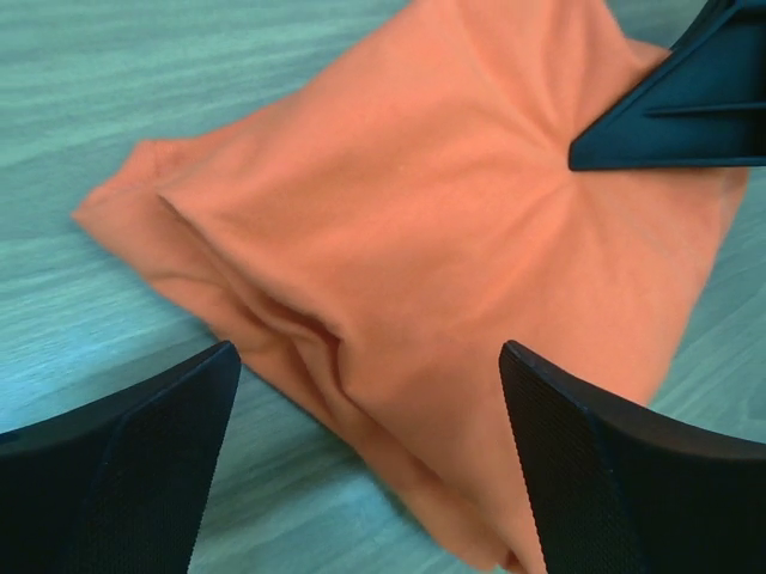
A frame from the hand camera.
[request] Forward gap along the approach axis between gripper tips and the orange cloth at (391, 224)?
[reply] 45 millimetres
